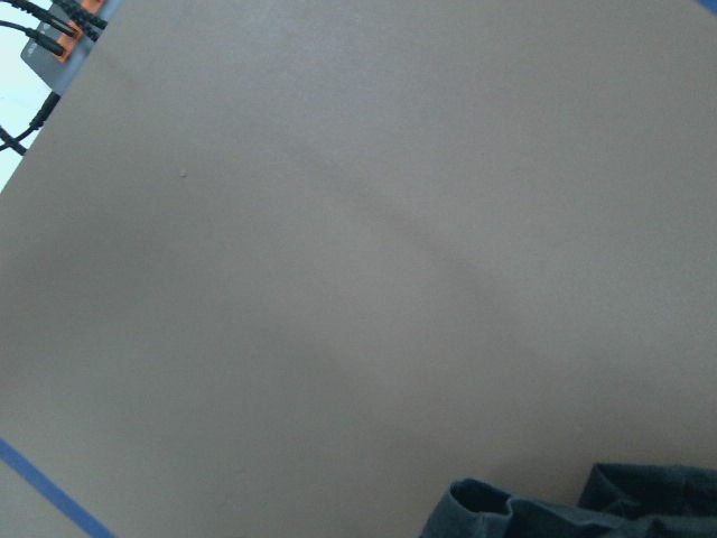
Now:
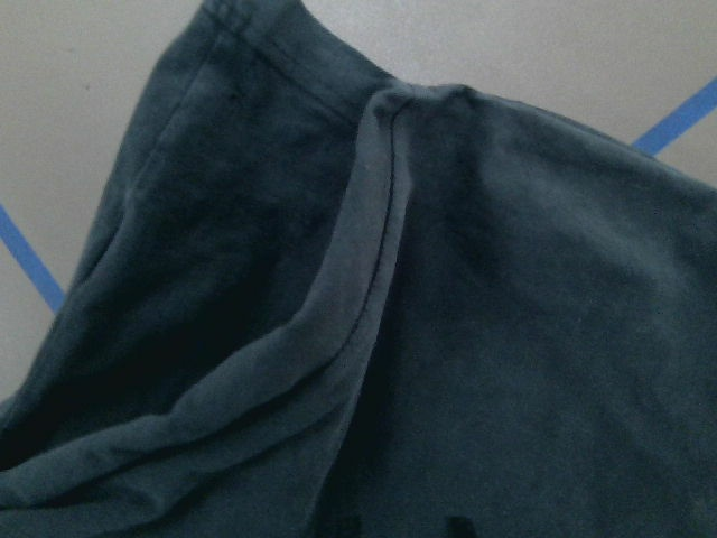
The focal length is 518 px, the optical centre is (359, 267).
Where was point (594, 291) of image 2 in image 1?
out of view
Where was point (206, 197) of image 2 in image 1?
out of view
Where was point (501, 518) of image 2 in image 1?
out of view
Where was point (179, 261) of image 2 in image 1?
out of view
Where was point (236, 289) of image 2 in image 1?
out of view
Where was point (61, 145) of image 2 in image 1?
out of view
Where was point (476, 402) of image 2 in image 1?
out of view
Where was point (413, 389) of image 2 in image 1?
out of view
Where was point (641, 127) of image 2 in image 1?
out of view
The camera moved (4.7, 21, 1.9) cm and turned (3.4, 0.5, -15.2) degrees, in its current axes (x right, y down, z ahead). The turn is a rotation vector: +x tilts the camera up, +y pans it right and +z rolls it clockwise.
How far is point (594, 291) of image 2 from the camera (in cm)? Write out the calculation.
Same point in image 1: out of view, so can't triangulate
Estimated depth ≈ 20.2 cm
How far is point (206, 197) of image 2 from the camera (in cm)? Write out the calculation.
Same point in image 1: out of view, so can't triangulate
Estimated depth ≈ 21.2 cm
